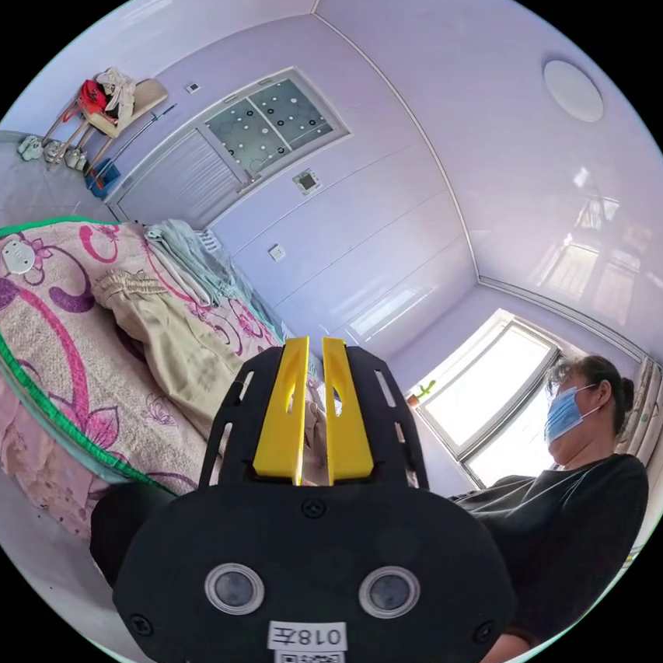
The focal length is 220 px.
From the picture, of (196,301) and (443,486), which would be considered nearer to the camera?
(196,301)

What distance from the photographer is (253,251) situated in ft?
8.229

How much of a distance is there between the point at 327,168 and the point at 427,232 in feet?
5.855

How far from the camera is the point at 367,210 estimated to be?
271.5 cm

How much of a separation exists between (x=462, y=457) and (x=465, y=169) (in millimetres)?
3978

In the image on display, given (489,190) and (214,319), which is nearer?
(214,319)

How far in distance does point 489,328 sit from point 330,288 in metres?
2.776

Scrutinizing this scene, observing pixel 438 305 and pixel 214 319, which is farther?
pixel 438 305

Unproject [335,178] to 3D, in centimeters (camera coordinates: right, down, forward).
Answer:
(7.3, -197.3, 243.1)

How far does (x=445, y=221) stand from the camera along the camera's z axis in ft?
10.202

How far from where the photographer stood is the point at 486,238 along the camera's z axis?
2967 mm

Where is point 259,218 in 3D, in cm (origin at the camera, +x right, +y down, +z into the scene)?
(-86.3, -139.0, 237.1)

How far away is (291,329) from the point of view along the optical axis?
304.2cm

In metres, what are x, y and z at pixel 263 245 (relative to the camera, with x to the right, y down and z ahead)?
(-0.829, -1.078, 2.517)

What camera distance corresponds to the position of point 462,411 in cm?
257.2

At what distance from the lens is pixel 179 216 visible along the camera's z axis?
202.2cm

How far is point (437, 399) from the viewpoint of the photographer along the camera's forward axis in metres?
2.904

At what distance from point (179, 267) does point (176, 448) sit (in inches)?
33.80

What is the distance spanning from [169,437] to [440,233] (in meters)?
3.986

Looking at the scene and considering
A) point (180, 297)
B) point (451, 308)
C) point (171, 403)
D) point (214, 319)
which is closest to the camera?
point (171, 403)

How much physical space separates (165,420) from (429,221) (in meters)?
3.803

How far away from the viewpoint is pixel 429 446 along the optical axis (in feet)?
7.847

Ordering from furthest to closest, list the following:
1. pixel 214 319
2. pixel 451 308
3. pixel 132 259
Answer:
pixel 451 308
pixel 214 319
pixel 132 259
